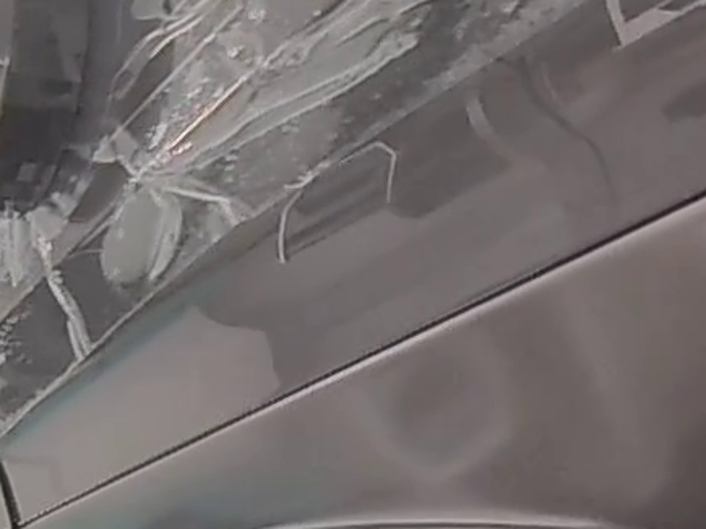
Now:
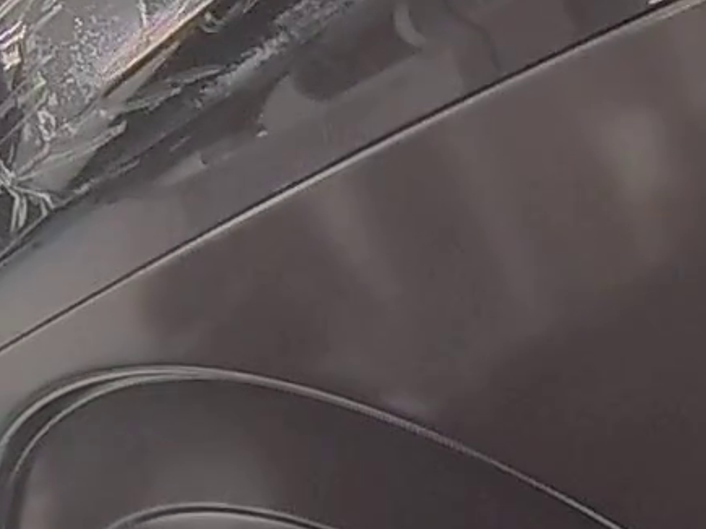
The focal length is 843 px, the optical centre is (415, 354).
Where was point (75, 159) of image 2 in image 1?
[294, 118]
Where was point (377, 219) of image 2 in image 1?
out of view
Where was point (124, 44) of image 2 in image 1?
out of view
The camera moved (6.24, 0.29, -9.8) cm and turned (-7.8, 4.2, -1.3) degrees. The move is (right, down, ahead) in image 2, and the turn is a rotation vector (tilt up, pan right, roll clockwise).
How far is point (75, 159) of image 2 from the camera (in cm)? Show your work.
Match in image 1: (294, 118)
Lens distortion: too large to triangulate
Depth ≈ 20.0 cm
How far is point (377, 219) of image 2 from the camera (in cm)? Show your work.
Match in image 1: out of view, so can't triangulate
Depth ≈ 16.6 cm
